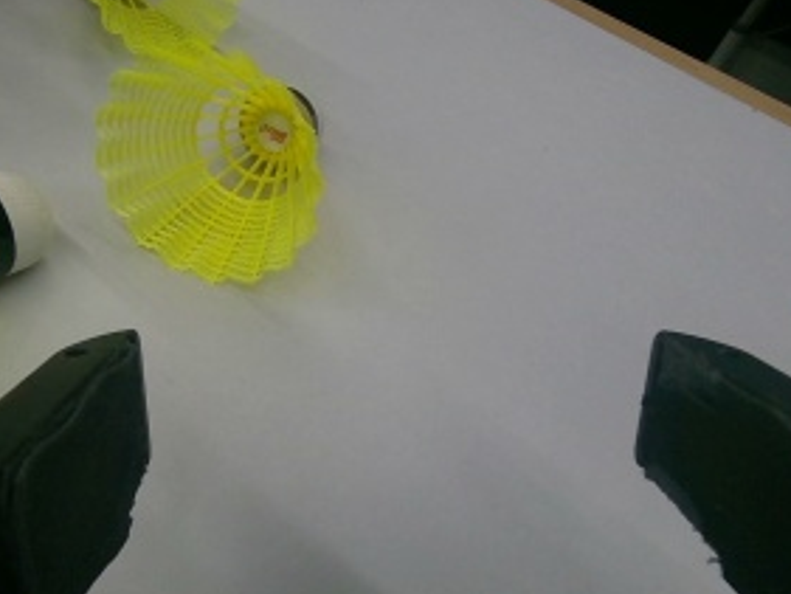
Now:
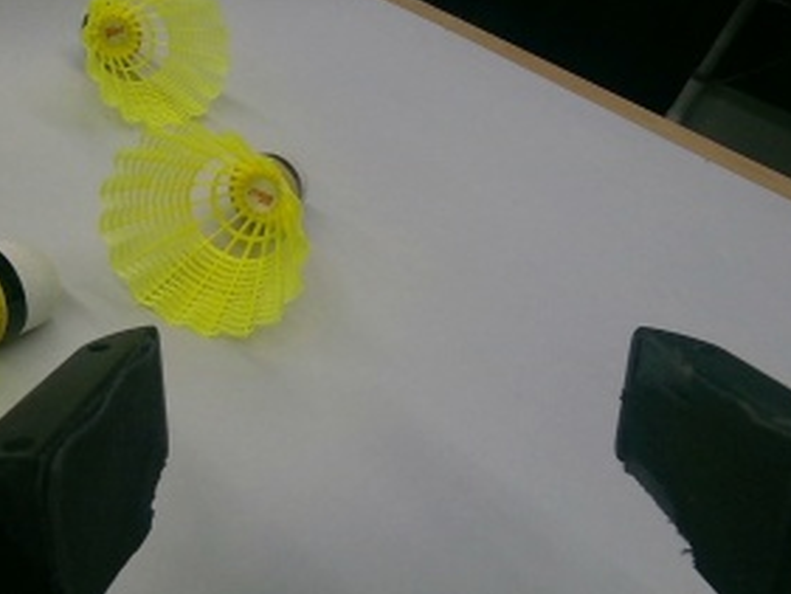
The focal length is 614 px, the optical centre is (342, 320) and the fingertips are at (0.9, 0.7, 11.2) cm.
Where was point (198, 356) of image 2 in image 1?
[202, 303]
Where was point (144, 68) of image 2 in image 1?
out of view
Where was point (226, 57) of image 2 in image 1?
out of view
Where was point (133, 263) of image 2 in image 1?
[133, 201]
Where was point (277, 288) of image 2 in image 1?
[288, 231]
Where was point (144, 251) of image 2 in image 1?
[146, 189]
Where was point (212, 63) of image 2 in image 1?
out of view
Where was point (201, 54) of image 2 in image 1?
out of view
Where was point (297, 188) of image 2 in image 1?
[313, 125]
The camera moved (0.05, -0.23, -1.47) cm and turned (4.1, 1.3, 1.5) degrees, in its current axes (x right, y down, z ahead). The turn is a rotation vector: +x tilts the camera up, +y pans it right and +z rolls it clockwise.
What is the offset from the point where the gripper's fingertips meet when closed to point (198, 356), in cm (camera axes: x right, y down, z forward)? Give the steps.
Same point in image 1: (202, 303)
Lens distortion: small
Without the rotation = (202, 303) rotated by (-4.1, -1.3, -1.5) degrees = (187, 351)
Shift in x = 187 - 198 = -11 px
Pixels from centre = 187 - 342 = -155 px
Depth = (focal length × move right - pixels from centre × move ahead) / shift = (614 × 0.05 - (-155) × (-1.47)) / (-11) = (30.7 - 227.85) / (-11) = -197.15 / (-11) = 17.9 cm
Right of the camera = (x - centre x) × depth / focal length = (198 - 342) × 17.9 / 614 = -4.2 cm
Down from the camera = (y - centre y) × depth / focal length = (356 - 320) × 17.9 / 614 = 1.0 cm
From the fingertips = (right, down, depth) - fingertips = (-4.2, 1.0, 17.9) - (0.9, 0.7, 11.2) = (-5.1, 0.3, 6.7) cm
Would the fingertips close on that exact spot? no
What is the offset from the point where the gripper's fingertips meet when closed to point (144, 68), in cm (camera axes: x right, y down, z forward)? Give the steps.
Same point in image 1: out of view, so can't triangulate
Depth ≈ 27.5 cm
Right of the camera = (x - centre x) × depth / focal length = (144 - 342) × 27.5 / 614 = -8.9 cm
Down from the camera = (y - centre y) × depth / focal length = (68 - 320) × 27.5 / 614 = -11.3 cm
From the fingertips = (right, down, depth) - fingertips = (-8.9, -11.3, 27.5) - (0.9, 0.7, 11.2) = (-9.8, -12.0, 16.3) cm
Would the fingertips close on that exact spot? no
